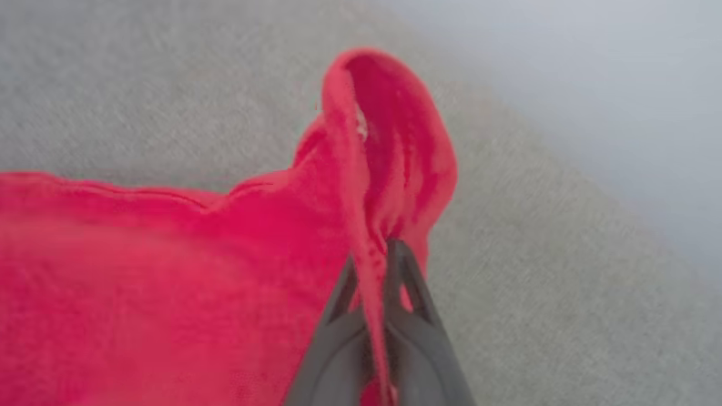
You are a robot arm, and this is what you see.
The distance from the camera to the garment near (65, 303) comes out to 213 mm.
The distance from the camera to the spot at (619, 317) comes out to 249 mm.
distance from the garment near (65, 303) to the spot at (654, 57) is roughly 375 mm
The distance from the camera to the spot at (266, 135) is 247 mm.
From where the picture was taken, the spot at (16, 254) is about 218 mm away.
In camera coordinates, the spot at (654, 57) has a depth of 291 mm.
